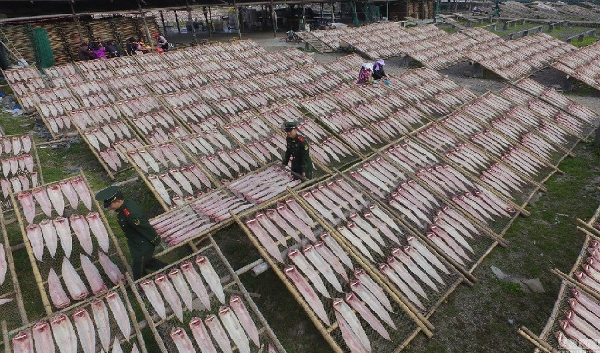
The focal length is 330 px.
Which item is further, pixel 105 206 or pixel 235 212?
pixel 235 212

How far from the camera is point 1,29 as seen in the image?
67.6ft

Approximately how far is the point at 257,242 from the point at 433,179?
5.30m

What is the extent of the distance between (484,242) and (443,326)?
2578mm

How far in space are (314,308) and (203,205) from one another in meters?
3.78

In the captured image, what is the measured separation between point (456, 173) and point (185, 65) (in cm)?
1507

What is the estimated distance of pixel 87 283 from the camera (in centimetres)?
680

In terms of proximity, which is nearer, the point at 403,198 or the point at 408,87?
the point at 403,198

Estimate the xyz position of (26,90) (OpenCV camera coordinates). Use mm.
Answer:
(-12101, -3788, 14594)

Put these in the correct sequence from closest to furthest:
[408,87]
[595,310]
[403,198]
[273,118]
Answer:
1. [595,310]
2. [403,198]
3. [273,118]
4. [408,87]

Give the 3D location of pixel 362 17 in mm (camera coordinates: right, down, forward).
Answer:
(8676, -22131, 45938)

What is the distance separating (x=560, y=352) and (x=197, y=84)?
53.4 feet

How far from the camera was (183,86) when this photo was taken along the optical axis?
1608 cm

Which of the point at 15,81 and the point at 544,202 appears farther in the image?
the point at 15,81

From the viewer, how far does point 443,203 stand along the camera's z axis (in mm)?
8305

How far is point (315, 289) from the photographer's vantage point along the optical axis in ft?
20.1

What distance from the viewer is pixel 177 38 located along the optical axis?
37.2m

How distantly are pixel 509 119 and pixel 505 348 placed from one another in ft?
30.8

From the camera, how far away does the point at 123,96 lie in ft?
48.0

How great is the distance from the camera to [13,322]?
6371 mm

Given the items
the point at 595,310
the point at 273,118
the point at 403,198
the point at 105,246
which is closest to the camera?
the point at 595,310

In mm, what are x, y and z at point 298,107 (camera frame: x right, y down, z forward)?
(-67, -2759, 13195)

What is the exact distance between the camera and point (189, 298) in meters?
5.60
